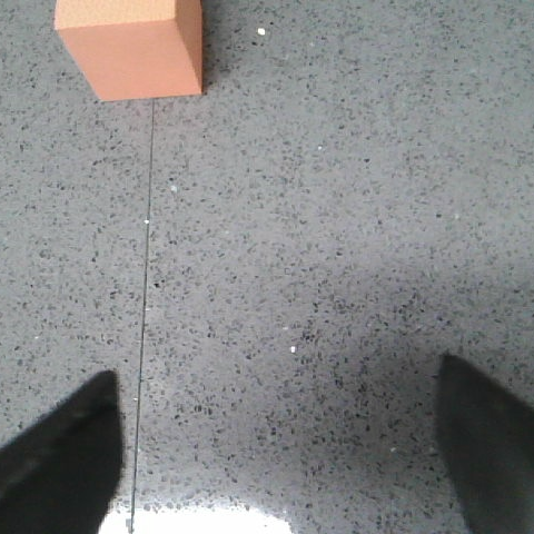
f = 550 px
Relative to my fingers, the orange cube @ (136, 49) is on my left.
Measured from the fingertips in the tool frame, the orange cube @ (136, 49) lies 7.3 cm to the left, 7.0 cm up and 20.3 cm forward.
